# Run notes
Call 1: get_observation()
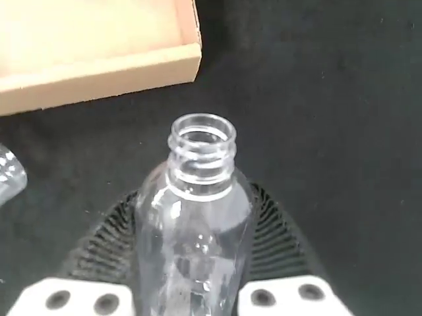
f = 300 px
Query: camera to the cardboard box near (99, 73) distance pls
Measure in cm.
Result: 15.1 cm.
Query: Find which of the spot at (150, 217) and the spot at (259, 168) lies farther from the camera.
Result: The spot at (259, 168).
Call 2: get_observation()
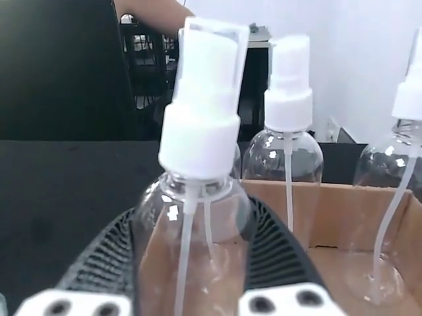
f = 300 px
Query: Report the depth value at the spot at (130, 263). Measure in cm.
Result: 9.1 cm.
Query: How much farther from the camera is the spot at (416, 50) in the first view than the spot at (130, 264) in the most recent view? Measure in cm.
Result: 13.0 cm.
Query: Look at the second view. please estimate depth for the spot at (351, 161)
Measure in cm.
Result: 29.0 cm.
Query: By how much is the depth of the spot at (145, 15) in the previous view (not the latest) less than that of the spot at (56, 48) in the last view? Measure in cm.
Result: 31.4 cm.
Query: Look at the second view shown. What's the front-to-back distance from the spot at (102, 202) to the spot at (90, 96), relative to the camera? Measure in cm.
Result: 32.8 cm.
